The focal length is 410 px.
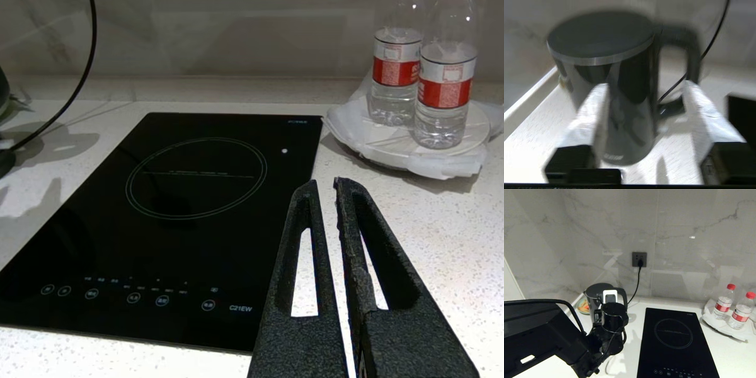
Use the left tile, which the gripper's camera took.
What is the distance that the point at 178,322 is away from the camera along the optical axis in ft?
1.238

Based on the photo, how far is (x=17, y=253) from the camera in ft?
1.597

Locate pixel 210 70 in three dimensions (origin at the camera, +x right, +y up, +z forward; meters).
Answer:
(-0.073, 0.209, 0.741)

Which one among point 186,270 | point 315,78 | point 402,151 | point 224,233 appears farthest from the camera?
point 315,78

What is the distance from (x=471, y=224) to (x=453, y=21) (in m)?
0.223

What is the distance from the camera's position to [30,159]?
663 mm

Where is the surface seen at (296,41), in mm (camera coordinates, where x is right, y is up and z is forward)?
(73, 240, 670)

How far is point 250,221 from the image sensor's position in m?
0.475

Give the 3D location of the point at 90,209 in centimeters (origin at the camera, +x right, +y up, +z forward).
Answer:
(-20.1, -2.7, 53.4)

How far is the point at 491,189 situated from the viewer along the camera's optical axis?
471 millimetres

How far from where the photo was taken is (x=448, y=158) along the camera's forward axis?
45.9 cm

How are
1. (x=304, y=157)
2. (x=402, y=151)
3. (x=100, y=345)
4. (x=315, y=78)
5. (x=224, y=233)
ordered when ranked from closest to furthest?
(x=100, y=345) → (x=224, y=233) → (x=402, y=151) → (x=304, y=157) → (x=315, y=78)

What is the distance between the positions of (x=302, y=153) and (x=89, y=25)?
454 millimetres

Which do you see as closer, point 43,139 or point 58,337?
point 58,337

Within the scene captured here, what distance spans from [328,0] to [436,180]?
324 millimetres

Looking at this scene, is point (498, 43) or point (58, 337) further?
point (498, 43)

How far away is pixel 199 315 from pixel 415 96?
402 mm

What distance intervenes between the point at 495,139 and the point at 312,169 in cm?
27.4

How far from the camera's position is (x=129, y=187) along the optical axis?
562 mm

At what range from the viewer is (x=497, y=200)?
45.3 cm

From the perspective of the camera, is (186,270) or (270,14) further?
(270,14)

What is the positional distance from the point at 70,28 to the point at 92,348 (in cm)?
60.0

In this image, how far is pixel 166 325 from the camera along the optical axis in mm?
377
